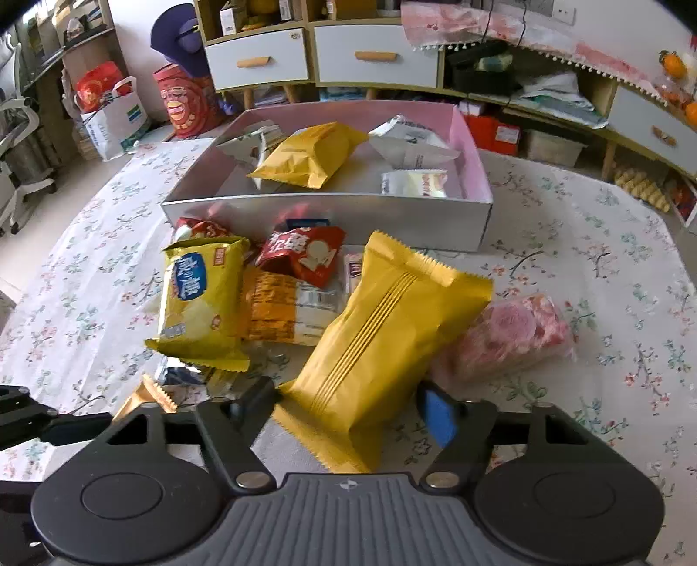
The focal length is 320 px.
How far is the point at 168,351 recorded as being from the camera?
0.157 meters

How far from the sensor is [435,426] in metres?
0.110

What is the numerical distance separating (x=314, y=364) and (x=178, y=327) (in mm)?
85

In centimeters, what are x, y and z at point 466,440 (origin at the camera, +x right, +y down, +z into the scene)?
(2.8, 3.2, 7.0)

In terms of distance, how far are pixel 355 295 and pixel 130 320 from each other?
19.4cm

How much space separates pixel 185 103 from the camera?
994 mm

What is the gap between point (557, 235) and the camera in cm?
23.6

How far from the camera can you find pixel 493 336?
159 mm

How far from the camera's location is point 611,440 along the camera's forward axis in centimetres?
13.9

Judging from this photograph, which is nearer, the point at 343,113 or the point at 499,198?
the point at 499,198

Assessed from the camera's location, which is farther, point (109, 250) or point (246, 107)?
point (246, 107)

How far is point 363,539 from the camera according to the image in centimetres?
4.1

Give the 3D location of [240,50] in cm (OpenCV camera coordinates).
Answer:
(-35.1, -82.7, 75.0)

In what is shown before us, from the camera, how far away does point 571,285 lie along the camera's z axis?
20.6 cm

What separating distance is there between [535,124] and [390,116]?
0.752 meters

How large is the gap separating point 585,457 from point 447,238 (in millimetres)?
183

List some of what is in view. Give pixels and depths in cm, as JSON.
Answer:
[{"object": "big yellow bag", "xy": [383, 344], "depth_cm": 12.4}, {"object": "tablecloth", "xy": [610, 261], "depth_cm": 21.7}]
